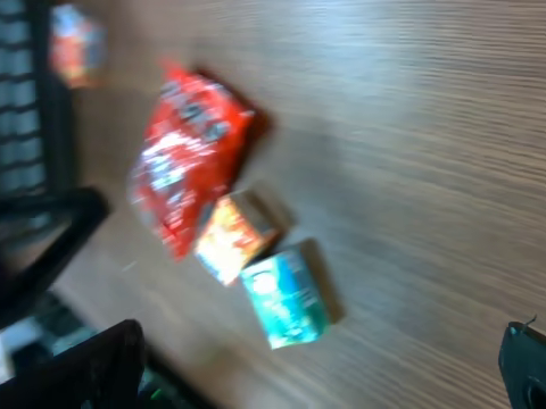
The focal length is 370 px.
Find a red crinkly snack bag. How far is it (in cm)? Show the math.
Position in the image: (185, 168)
Edge pixels: (163, 241), (212, 80)
Size in the image = √((212 - 163)² + (241 - 80)²) = 168 px
Physical size ≈ 15.3 cm
Depth = focal length · physical size / size in the image = 370 · 15.3 / 168 = 33.7 cm
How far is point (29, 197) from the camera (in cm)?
18.4
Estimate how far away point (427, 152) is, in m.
0.228
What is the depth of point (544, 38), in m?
0.181
